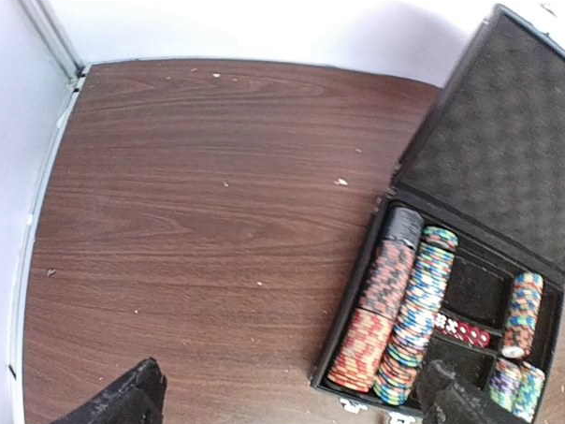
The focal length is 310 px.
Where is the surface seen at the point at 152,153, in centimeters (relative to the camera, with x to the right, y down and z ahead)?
(-15.1, -6.9, 34.1)

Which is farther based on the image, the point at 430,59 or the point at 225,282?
the point at 430,59

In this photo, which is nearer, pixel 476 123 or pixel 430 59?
pixel 476 123

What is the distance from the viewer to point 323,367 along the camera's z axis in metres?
0.254

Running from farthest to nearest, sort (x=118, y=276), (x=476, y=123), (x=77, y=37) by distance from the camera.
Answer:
(x=77, y=37), (x=118, y=276), (x=476, y=123)

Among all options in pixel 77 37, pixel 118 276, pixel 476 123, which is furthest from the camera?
pixel 77 37

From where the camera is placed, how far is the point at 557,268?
0.953ft

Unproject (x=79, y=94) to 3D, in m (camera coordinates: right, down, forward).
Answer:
(-0.287, -0.168, 0.363)

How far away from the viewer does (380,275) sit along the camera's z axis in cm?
27.3

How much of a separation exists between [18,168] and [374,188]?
45.9cm

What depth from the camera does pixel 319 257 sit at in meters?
0.317

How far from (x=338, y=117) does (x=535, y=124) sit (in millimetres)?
228

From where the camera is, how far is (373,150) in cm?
36.2

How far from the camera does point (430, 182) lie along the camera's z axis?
29.3 cm

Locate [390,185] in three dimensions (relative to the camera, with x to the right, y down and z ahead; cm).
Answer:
(10.9, -2.7, 30.4)

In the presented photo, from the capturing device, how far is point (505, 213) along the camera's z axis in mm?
283

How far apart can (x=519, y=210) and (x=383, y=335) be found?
0.658 ft

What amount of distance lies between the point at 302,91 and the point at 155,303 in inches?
11.94

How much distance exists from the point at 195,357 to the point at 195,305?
51 mm

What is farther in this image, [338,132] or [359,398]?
[338,132]

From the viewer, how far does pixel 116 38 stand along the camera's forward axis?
14.10 inches

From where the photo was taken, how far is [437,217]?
0.300 metres

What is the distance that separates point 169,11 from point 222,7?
68 mm
